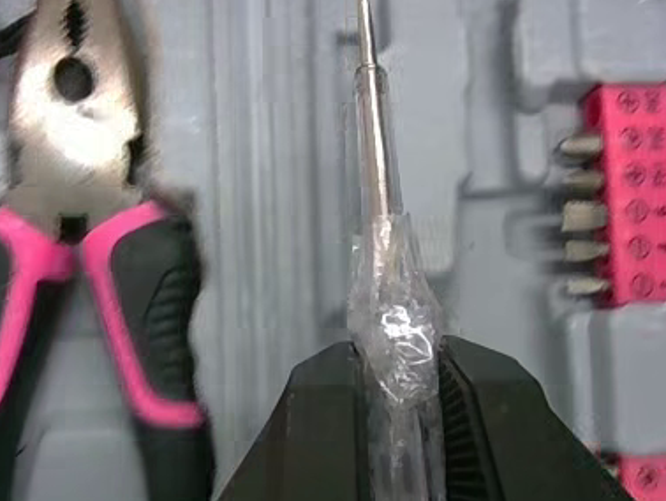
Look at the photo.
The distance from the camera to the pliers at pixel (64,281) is 6in.
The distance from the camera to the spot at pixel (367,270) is 4in.
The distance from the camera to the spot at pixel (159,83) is 6in.
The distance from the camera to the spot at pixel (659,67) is 6in.
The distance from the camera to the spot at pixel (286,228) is 5in.
